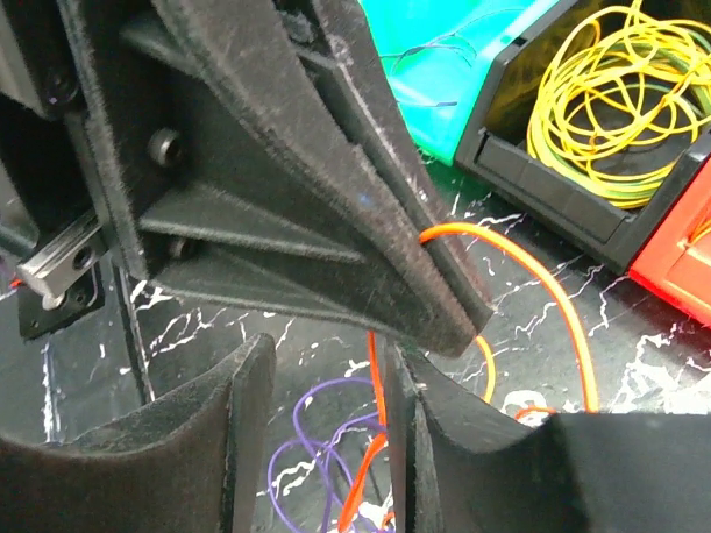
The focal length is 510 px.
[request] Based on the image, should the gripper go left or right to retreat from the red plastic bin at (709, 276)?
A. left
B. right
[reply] A.
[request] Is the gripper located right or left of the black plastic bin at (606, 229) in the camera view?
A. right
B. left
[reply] B.
